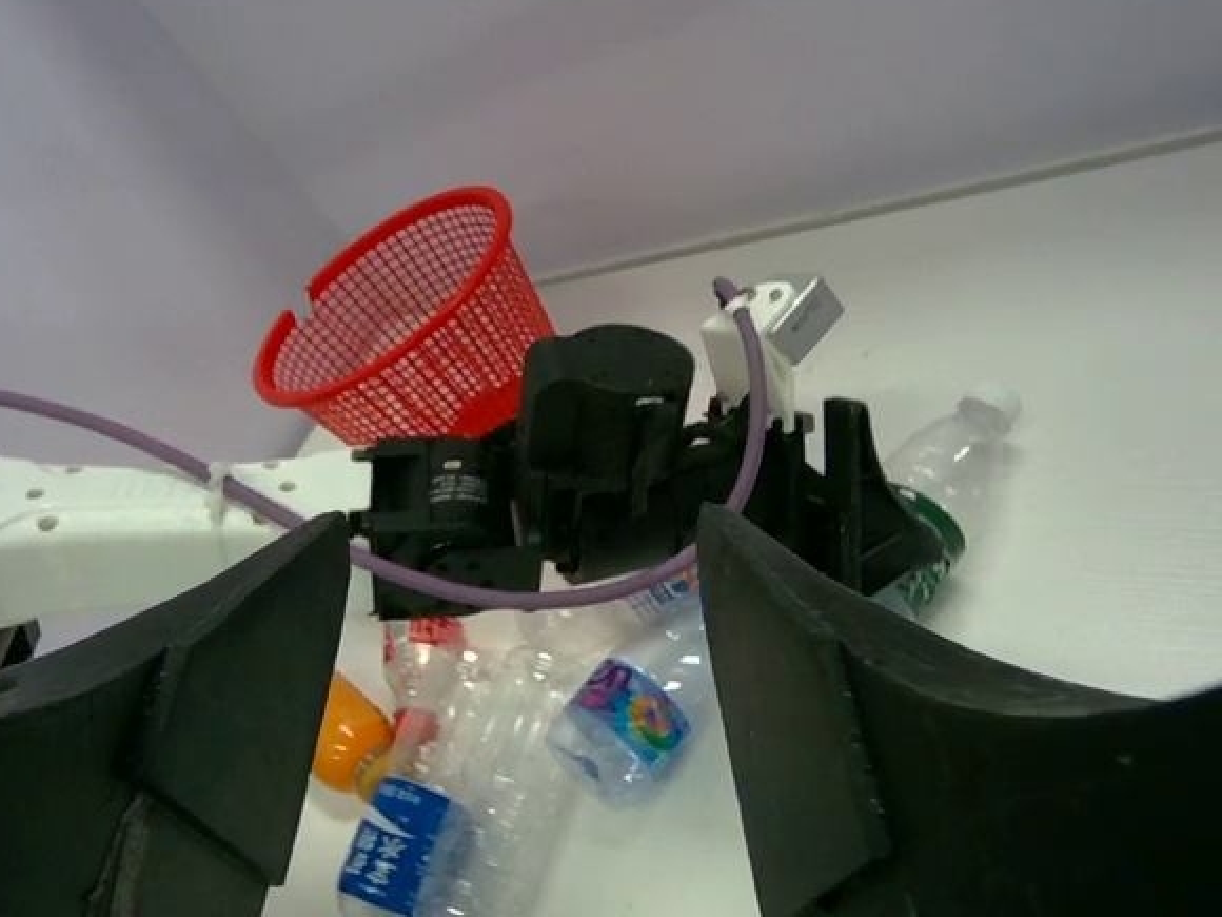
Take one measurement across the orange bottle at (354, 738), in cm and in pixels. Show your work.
Actual size: about 6.4 cm
Endpoints: (342, 791), (364, 697)
Size in the image = sqrt((364 - 342)^2 + (791 - 697)^2) = 97 px
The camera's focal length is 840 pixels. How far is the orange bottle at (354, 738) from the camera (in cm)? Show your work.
Depth = focal length * actual size / size in the image = 840 * 6.4 / 97 = 55.4 cm
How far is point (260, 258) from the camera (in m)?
1.014
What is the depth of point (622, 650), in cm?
56.6
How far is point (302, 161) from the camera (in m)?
1.077
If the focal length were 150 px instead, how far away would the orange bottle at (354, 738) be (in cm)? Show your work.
Depth = focal length * actual size / size in the image = 150 * 6.4 / 97 = 9.9 cm
